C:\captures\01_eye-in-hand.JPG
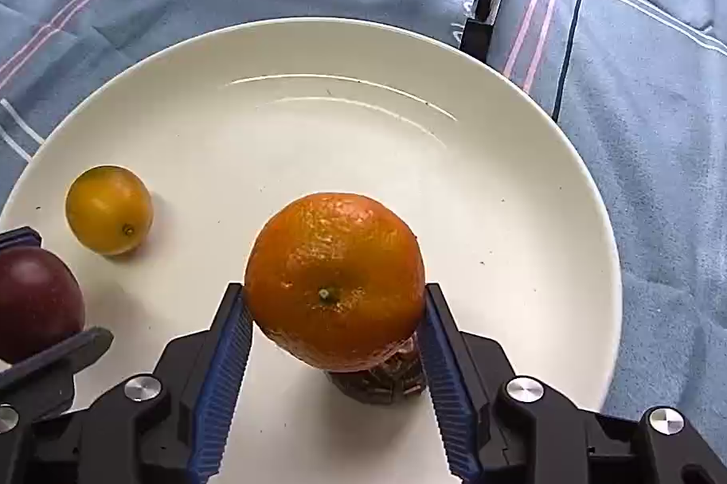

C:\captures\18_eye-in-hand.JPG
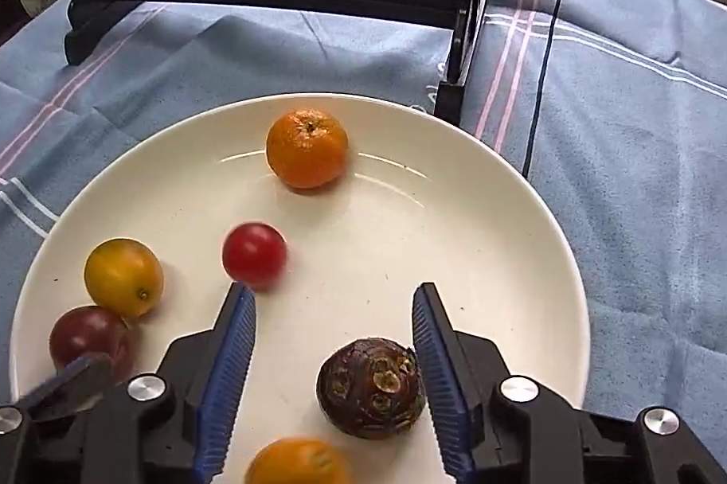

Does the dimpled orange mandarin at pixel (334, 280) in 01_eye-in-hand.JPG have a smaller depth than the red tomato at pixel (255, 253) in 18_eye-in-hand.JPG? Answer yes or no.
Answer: yes
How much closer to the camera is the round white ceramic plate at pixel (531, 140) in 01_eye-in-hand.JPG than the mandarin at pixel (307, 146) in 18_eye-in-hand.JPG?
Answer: 45 mm
